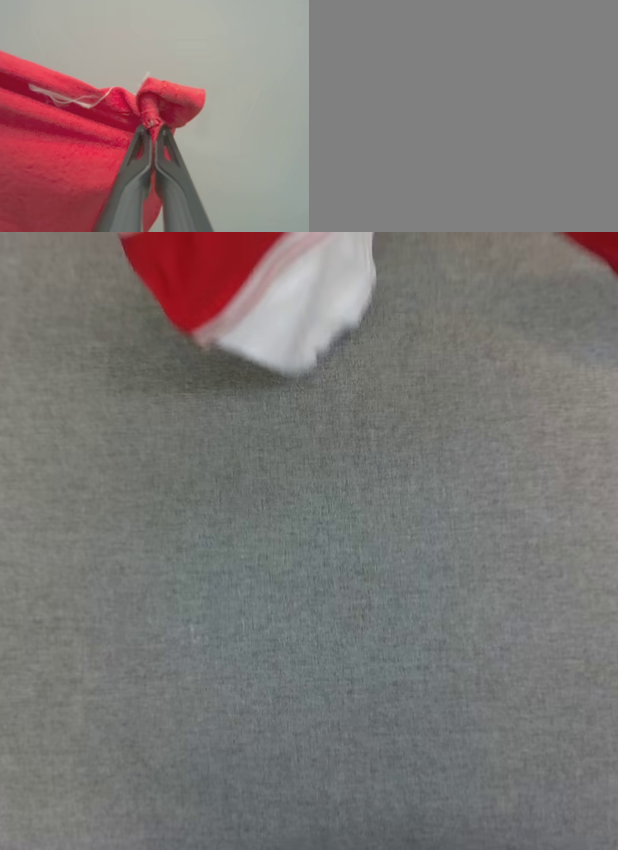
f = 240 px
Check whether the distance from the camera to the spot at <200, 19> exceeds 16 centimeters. yes
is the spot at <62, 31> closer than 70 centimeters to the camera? yes
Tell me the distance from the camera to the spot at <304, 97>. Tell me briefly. Looks like 36.9 centimeters.
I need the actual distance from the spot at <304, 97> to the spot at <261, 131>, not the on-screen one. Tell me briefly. Somewhere around 8.5 centimeters.
